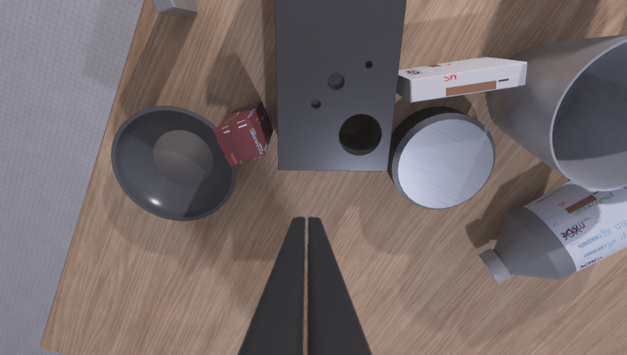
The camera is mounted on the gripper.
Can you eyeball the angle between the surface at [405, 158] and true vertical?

90°

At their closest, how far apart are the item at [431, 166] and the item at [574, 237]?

5 centimetres

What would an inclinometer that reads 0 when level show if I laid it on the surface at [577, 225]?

42°

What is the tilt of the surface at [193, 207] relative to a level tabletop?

48°

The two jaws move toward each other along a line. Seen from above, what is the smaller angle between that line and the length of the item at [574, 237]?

36°

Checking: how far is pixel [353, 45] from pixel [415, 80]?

5 centimetres

